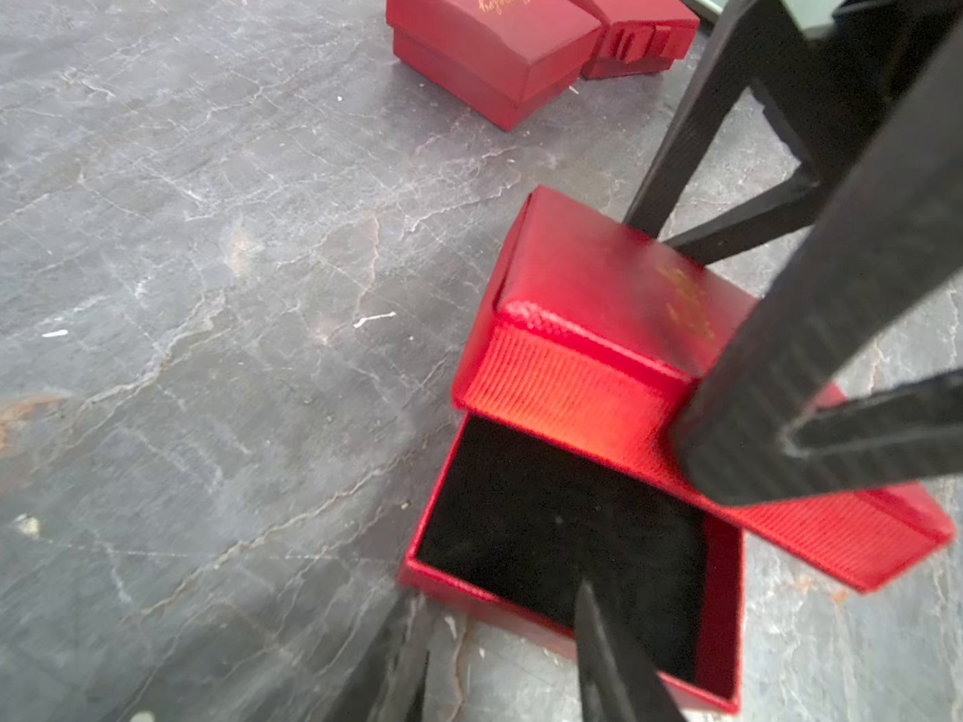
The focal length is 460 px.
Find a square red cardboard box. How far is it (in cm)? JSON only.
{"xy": [556, 372], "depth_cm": 7.1}
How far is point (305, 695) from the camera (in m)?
0.108
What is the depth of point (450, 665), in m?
0.118
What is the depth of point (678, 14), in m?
0.295
